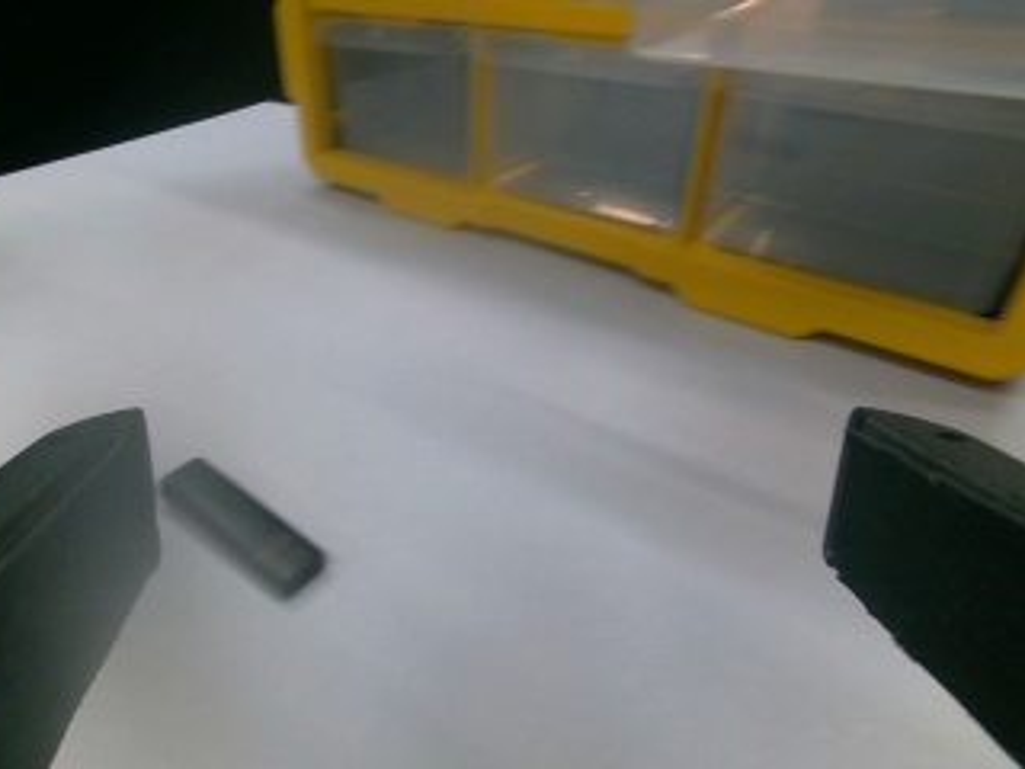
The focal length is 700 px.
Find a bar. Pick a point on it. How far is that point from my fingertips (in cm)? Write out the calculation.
Where the fingertips would meet: at (483, 424), depth: about 11.2 cm
Bar: at (241, 523), depth: about 20.7 cm
Ahead = object depth - fingertip depth = 20.7 - 11.2 = 9.5 cm
Right of the fingertips: about -6.4 cm
Down from the fingertips: about 3.5 cm
Straight-line distance = sqrt(ahead^2 + right^2 + down^2) = sqrt(9.5^2 + (-6.4)^2 + 3.5^2) = 12.0 cm
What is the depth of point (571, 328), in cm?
30.4
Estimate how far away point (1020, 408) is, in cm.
24.7
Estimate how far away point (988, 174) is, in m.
0.233
